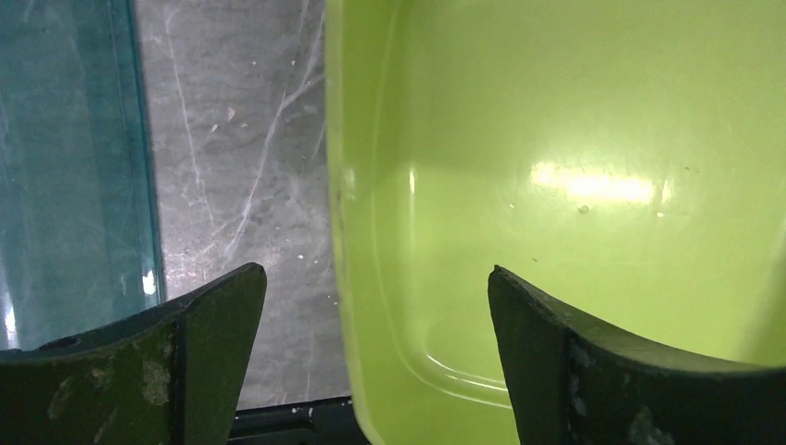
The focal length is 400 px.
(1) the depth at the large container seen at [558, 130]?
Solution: ~25cm
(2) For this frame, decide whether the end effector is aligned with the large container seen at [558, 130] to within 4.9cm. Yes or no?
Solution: no
